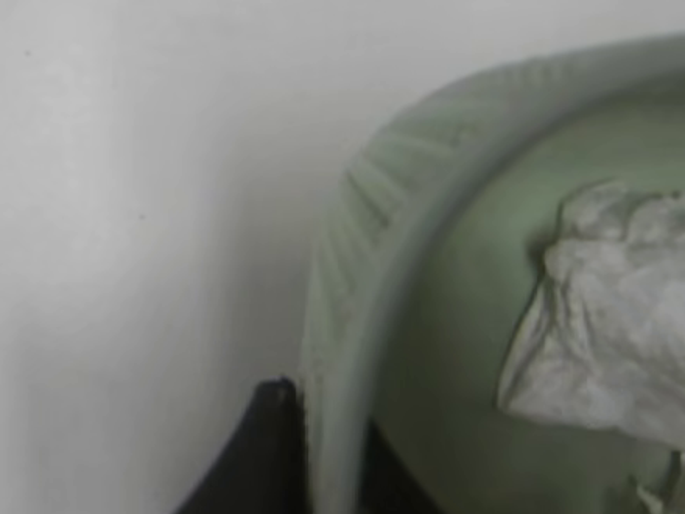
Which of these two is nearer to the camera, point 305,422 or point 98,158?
point 305,422

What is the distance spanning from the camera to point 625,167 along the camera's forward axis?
0.169m

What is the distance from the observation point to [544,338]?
0.167m

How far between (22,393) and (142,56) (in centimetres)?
8.8

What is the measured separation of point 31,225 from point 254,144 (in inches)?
2.26

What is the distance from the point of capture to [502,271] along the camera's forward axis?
0.552 ft

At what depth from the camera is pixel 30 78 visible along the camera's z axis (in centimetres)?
17.4

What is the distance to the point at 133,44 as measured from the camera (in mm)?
177

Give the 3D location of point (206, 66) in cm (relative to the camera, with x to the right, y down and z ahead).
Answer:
(-3.3, -4.6, 18.2)

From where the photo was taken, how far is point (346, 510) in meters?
0.084

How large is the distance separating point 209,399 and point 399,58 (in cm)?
9.9

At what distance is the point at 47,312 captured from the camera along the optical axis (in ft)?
0.606

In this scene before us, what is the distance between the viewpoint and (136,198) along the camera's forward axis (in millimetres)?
184

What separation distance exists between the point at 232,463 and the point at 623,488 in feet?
0.393

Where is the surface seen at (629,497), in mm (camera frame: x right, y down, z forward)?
(64, 54, 181)

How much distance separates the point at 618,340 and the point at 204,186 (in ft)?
0.328

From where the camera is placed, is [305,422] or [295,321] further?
[295,321]

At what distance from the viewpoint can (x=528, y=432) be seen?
6.83 inches

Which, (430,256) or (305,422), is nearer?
(305,422)

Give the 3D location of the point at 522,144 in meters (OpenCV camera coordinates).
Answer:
(0.038, -0.024, 0.166)

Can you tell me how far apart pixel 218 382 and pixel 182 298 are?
0.024 meters
